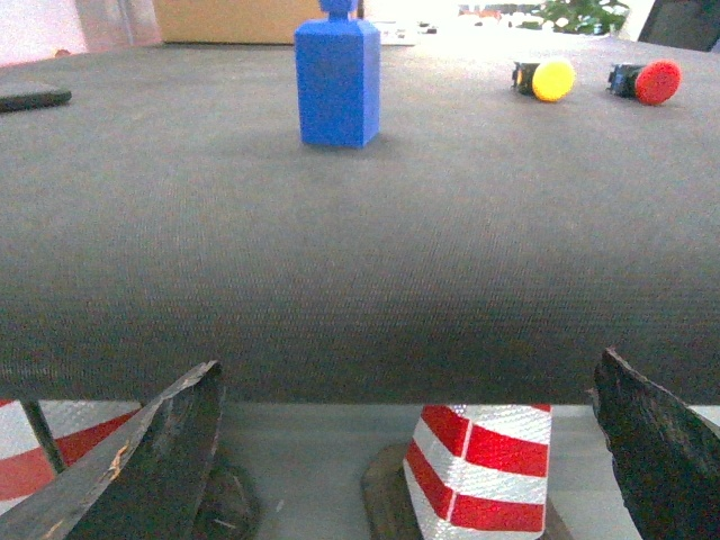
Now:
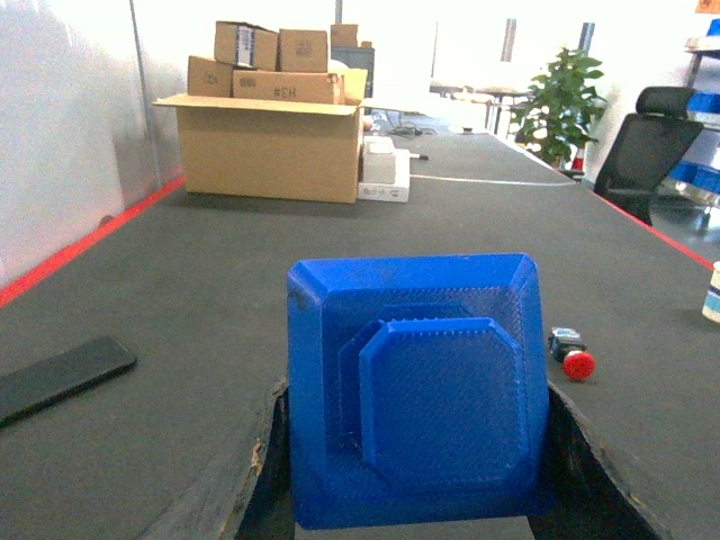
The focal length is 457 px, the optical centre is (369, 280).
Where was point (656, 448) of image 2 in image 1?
out of view
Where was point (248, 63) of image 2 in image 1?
out of view
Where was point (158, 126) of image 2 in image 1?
out of view
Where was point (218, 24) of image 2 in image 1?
out of view
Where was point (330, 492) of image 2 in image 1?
moved
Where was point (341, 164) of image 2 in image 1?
out of view
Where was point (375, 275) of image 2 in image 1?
moved
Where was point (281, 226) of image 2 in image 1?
[269, 53]
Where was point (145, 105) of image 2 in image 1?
out of view
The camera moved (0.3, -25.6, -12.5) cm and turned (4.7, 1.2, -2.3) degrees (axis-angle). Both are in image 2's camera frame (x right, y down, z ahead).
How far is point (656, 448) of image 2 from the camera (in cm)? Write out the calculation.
In image 1: out of view, so can't triangulate
Depth by eye ≈ 49.4 cm
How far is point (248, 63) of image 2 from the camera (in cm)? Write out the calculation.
In image 1: out of view, so can't triangulate
Depth by eye ≈ 113.2 cm
